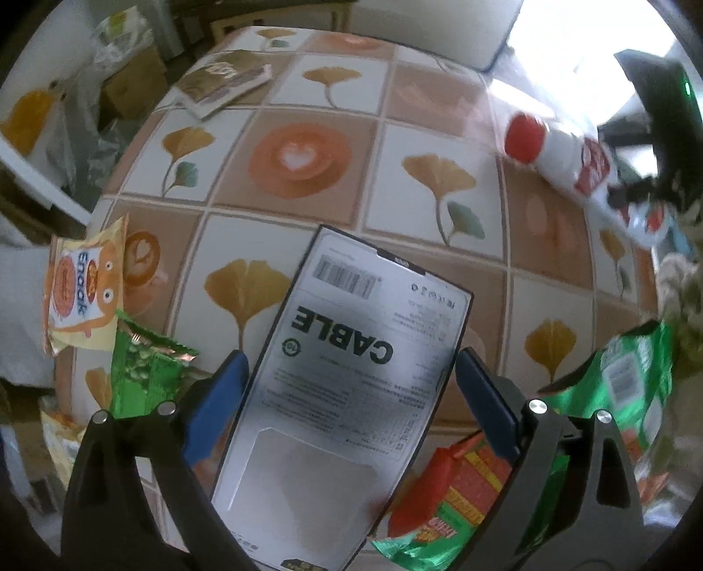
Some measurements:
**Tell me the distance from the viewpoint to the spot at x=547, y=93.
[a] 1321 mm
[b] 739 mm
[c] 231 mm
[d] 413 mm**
[c] 231 mm

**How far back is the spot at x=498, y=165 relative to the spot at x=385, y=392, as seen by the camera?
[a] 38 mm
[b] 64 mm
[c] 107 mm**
[b] 64 mm

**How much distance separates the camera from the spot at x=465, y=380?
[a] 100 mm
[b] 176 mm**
[a] 100 mm

